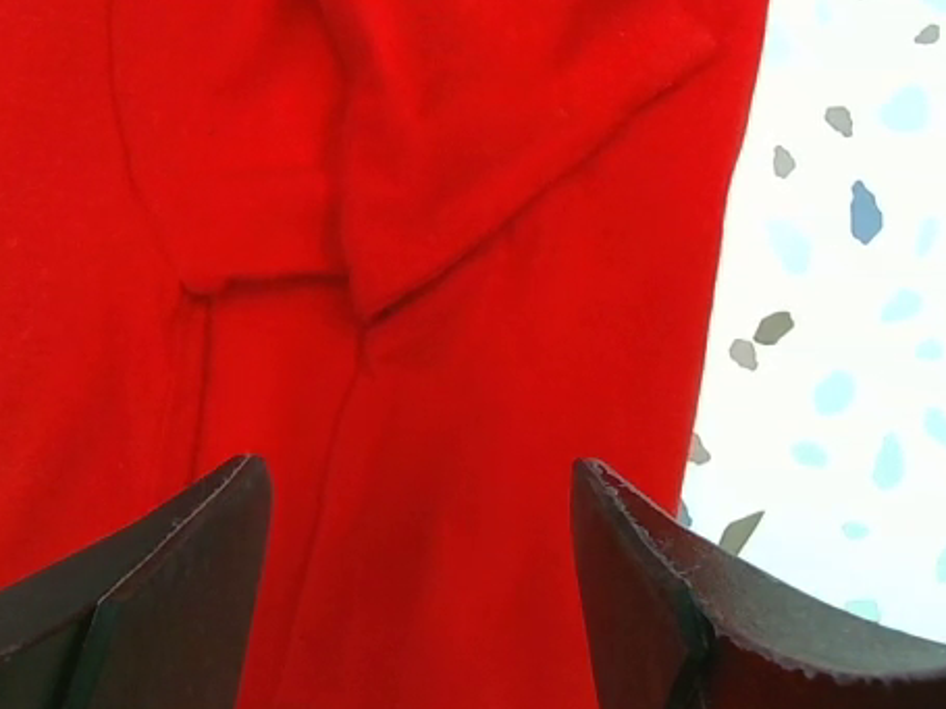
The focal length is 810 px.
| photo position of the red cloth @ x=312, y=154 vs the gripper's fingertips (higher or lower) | higher |
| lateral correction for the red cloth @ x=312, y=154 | left |
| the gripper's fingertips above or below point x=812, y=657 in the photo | above |
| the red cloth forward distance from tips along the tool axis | 10 cm |
